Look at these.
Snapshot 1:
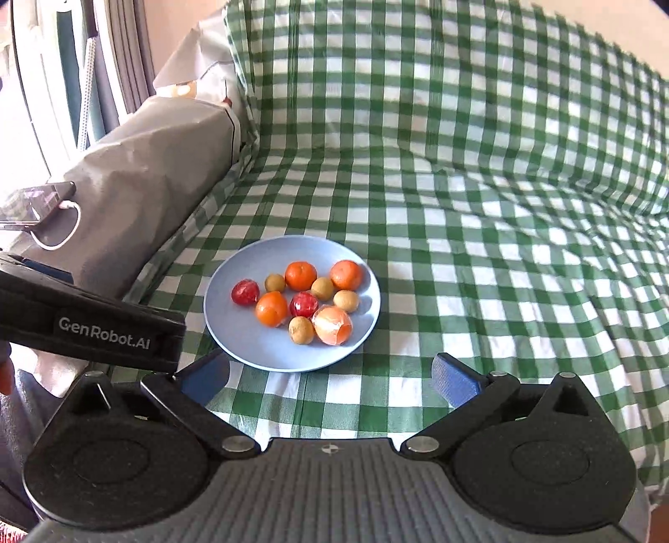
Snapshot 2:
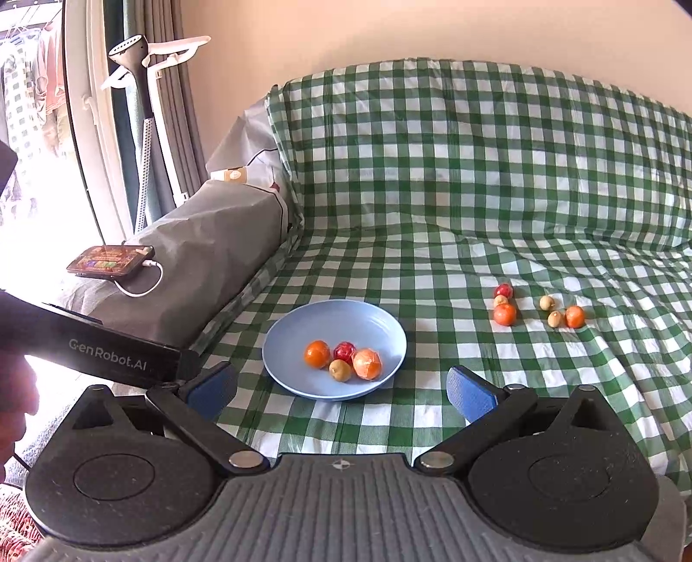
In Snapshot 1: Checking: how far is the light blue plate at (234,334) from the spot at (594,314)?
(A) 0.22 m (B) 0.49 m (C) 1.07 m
B
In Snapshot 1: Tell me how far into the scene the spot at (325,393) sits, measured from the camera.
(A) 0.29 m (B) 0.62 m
A
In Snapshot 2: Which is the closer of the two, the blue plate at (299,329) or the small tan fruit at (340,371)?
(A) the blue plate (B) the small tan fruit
B
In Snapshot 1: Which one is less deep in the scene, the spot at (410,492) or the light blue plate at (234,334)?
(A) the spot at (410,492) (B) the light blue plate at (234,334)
A
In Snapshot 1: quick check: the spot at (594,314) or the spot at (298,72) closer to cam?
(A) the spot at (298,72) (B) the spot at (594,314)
B
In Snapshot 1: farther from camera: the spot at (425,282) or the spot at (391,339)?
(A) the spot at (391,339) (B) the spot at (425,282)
B
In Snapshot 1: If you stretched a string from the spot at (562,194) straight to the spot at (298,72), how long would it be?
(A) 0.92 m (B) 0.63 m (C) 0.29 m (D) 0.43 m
B
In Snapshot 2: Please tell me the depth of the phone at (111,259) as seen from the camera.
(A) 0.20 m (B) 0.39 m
B
